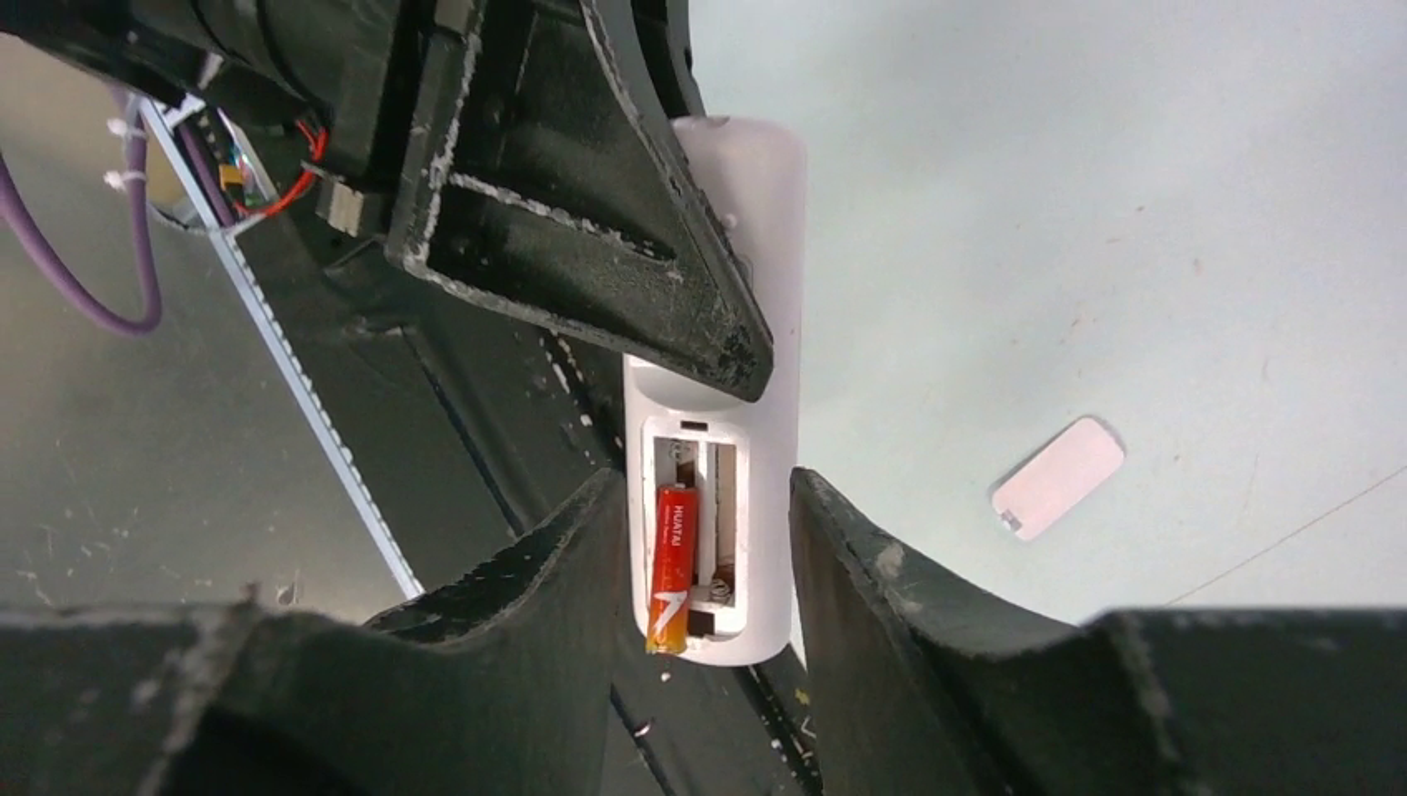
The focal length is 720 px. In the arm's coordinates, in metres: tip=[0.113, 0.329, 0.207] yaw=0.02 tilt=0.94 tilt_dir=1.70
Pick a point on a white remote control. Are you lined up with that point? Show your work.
White remote control: pixel (750, 249)
Spot straight below the gripper: (724, 474)
Gap right in the picture ≈ 0.009 m
Gap up in the picture ≈ 0.051 m
Picture right, in the arm's axes = (cos(yaw), sin(yaw)) = (cos(0.02), sin(0.02)) = (1.000, 0.020)
Picture up, in the arm's axes = (-sin(yaw), cos(yaw)) = (-0.020, 1.000)
Move = gap right · picture right + gap up · picture up = 0.009 · (1.000, 0.020) + 0.051 · (-0.020, 1.000) = (0.008, 0.051) m
New position = tip + move = (0.113, 0.329) + (0.008, 0.051) = (0.121, 0.380) m
Length of the move = √(0.008² + 0.051²) = 0.052 m
Lined up (within 0.02 m)? 0.052 ≥ 0.02, so no
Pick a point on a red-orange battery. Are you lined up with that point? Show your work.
Red-orange battery: pixel (672, 569)
Spot straight below the gripper: (724, 474)
Gap right in the picture ≈ -0.013 m
Gap up in the picture ≈ -0.025 m
Picture right, in the arm's axes = (cos(yaw), sin(yaw)) = (cos(0.02), sin(0.02)) = (1.000, 0.020)
Picture up, in the arm's axes = (-sin(yaw), cos(yaw)) = (-0.020, 1.000)
Move = gap right · picture right + gap up · picture up = -0.013 · (1.000, 0.020) + (-0.025) · (-0.020, 1.000) = (-0.012, -0.025) m
New position = tip + move = (0.113, 0.329) + (-0.012, -0.025) = (0.101, 0.304) m
Length of the move = √((-0.012)² + (-0.025)²) = 0.028 m
Lined up (within 0.02 m)? 0.028 ≥ 0.02, so no
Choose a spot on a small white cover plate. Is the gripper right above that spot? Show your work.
Small white cover plate: pixel (1056, 478)
Spot straight below the gripper: (724, 474)
Gap right in the picture ≈ 0.130 m
Gap up in the picture ≈ -0.011 m
Picture right, in the arm's axes = (cos(yaw), sin(yaw)) = (cos(0.02), sin(0.02)) = (1.000, 0.020)
Picture up, in the arm's axes = (-sin(yaw), cos(yaw)) = (-0.020, 1.000)
Move = gap right · picture right + gap up · picture up = 0.130 · (1.000, 0.020) + (-0.011) · (-0.020, 1.000) = (0.130, -0.008) m
New position = tip + move = (0.113, 0.329) + (0.130, -0.008) = (0.243, 0.321) m
Length of the move = √(0.130² + (-0.008)²) = 0.130 m
Lined up (within 0.02 m)? 0.130 ≥ 0.02, so no
